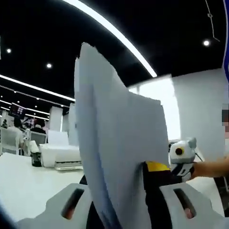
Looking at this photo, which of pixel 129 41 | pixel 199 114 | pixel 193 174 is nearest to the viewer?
pixel 193 174

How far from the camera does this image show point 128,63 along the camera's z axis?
261.5 cm

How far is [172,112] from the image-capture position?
224.2cm

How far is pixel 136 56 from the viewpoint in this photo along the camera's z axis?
1.774 meters

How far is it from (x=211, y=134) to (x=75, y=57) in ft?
13.054

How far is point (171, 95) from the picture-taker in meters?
2.342

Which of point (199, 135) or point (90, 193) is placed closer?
point (90, 193)

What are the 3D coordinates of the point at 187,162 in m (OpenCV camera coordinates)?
(0.199, 0.138, 0.202)

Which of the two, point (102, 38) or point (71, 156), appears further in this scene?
point (102, 38)

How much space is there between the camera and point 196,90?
1908 mm

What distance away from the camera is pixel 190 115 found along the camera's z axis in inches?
75.89

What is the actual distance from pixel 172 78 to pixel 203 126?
159.0cm

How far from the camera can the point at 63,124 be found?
5099 mm

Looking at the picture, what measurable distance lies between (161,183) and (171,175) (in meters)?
0.013

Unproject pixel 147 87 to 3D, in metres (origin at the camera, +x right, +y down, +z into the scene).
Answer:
(0.995, -0.810, 2.869)

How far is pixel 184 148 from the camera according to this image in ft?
0.704

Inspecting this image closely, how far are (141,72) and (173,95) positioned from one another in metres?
1.270
